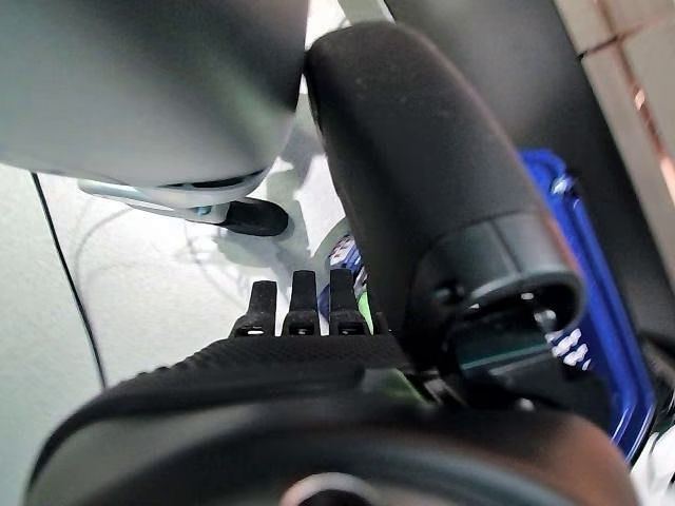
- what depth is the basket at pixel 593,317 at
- It's 37.1 cm away.
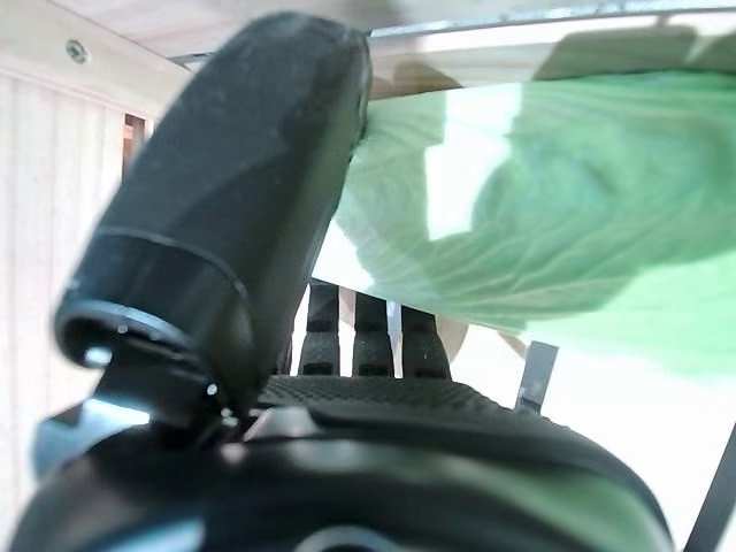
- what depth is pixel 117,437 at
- It's 5.3 cm away.
